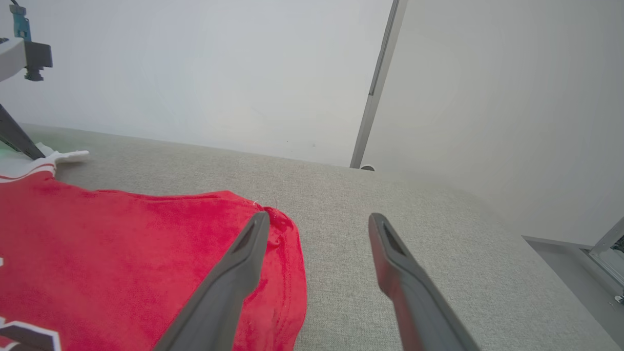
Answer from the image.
Input: Which one's further back, the spot at x=434, y=255 or the spot near x=377, y=79?
Output: The spot near x=377, y=79
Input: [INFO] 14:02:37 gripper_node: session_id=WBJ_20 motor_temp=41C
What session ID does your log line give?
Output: WBJ_20
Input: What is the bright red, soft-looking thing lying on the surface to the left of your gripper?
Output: It is a piece of red cloth, possibly a garment.
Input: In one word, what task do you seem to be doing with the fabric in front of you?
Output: Folding
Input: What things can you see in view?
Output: Gripper fingers, red cloth, grey surface, pale walls, part of another device
